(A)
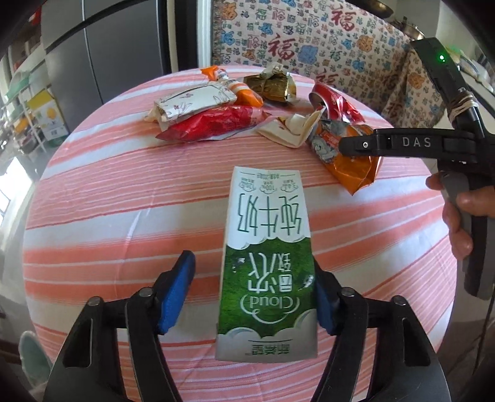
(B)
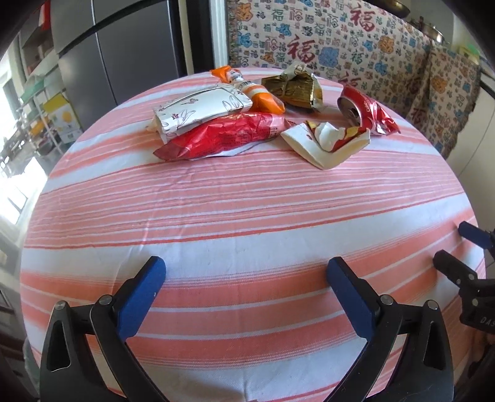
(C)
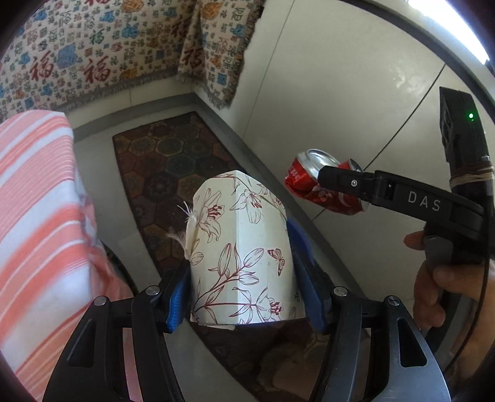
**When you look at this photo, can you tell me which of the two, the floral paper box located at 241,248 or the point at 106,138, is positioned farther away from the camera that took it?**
the point at 106,138

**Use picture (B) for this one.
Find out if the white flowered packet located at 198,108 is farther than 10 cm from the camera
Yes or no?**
yes

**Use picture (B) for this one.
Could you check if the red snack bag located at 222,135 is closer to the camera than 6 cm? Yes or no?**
no

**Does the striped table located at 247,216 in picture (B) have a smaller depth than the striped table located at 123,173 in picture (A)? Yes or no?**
yes

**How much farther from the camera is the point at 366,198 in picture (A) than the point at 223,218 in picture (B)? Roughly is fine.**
4 cm

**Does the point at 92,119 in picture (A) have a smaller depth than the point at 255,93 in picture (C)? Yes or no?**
yes

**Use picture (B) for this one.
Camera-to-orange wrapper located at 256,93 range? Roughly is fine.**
about 18 cm

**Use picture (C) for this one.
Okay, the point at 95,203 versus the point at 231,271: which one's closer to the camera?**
the point at 231,271

